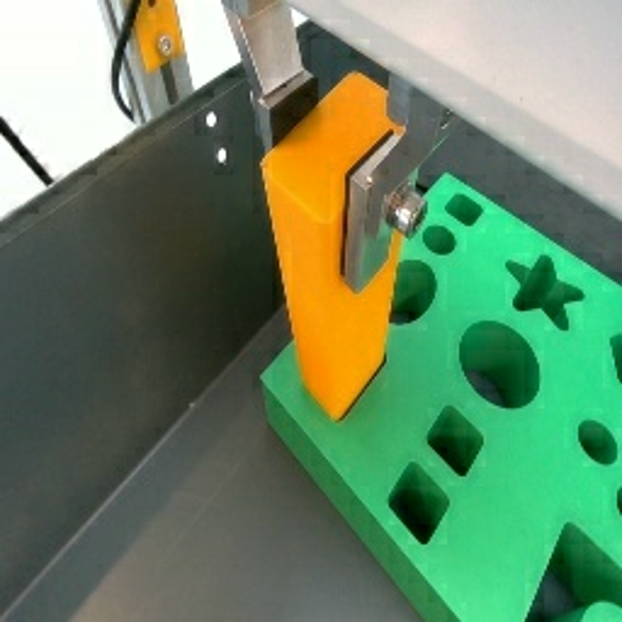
distance camera to the block located at column 329, row 268: 134 millimetres
depth reading for the surface at column 198, row 229: 264 millimetres
which nearer the surface at column 283, row 292 vs the surface at column 83, row 110: The surface at column 283, row 292
line length the surface at column 589, row 363 to the block located at column 329, row 268: 230 millimetres
